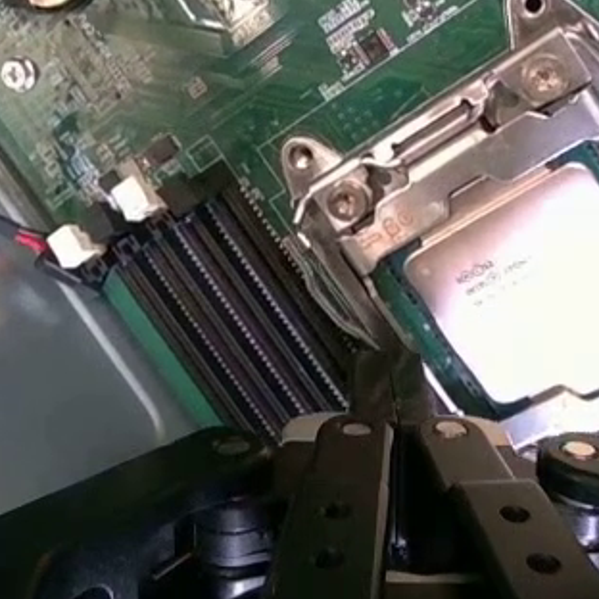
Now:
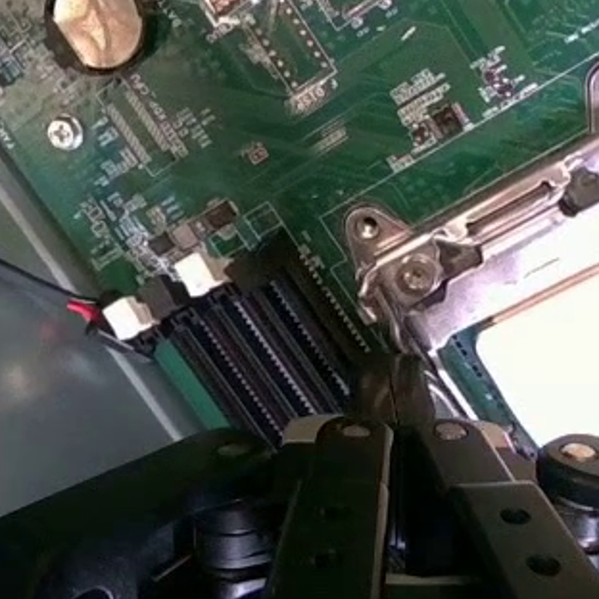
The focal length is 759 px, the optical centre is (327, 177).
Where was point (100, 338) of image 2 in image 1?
[48, 270]
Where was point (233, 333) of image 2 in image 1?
[175, 263]
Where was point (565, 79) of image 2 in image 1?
[483, 1]
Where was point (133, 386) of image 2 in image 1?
[82, 320]
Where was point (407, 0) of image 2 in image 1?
out of view
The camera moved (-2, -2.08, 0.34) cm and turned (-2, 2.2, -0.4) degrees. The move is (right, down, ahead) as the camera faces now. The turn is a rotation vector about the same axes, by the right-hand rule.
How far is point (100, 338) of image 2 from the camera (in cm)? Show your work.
Match in image 1: (48, 270)
Lens distortion: small
Without the rotation = (48, 270) rotated by (2, -2.2, 0.4) degrees = (15, 242)
Shift in y = 242 - 338 = -96 px
Pixels from centre = 242 - 177 = 65 px
Depth = (focal length * move down - pixels from centre * move ahead) / shift = (759 * (-2.08) - 65 * 0.34) / (-96) = (-1578.72 - 22.1) / (-96) = -1600.82 / (-96) = 16.7 cm
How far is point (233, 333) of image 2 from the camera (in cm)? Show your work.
Match in image 1: (175, 263)
Lens distortion: small
Without the rotation = (175, 263) rotated by (2, -2.2, 0.4) degrees = (144, 236)
Shift in y = 236 - 333 = -97 px
Pixels from centre = 236 - 177 = 59 px
Depth = (focal length * move down - pixels from centre * move ahead) / shift = (759 * (-2.08) - 59 * 0.34) / (-97) = (-1578.72 - 20.06) / (-97) = -1598.78 / (-97) = 16.5 cm
